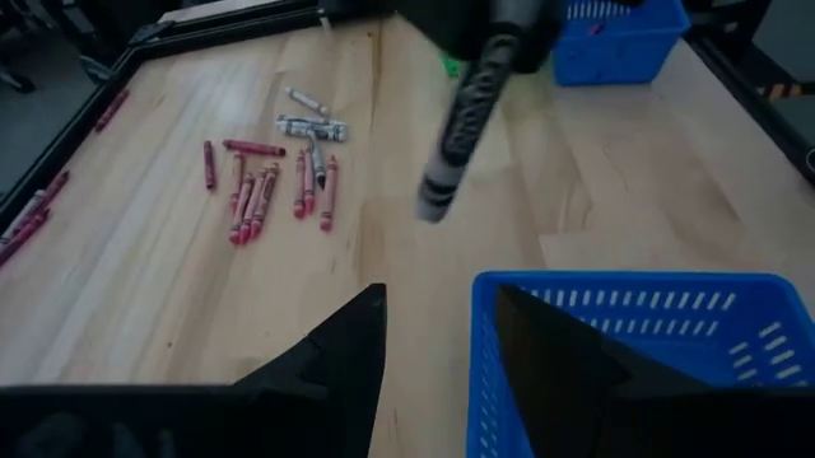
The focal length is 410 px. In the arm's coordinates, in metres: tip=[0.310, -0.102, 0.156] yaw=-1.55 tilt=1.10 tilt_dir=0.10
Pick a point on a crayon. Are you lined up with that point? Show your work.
Crayon: pixel (455, 132)
Where the gripper would land if it went straight down: (468, 429)
Error right in the image: about 0.006 m, after correcting for the viewing angle (in raw pixels, the point is left of the landing spot)
Error up in the image: about 0.007 m
Image right, in the arm's axes = (cos(yaw), sin(yaw)) = (cos(-1.55), sin(-1.55)) = (0.021, -1.000)
Image up, in the arm's axes = (-sin(yaw), cos(yaw)) = (1.000, 0.021)
Move = error right * image right + error up * image up = 0.006 * (0.021, -1.000) + 0.007 * (1.000, 0.021) = (0.007, -0.006) m
New position = tip + move = (0.310, -0.102) + (0.007, -0.006) = (0.317, -0.108) m
Distance to move = sqrt(0.007^2 + (-0.006)^2) = 0.009 m
Lined up (within 0.02 m)? 0.009 < 0.02, so yes
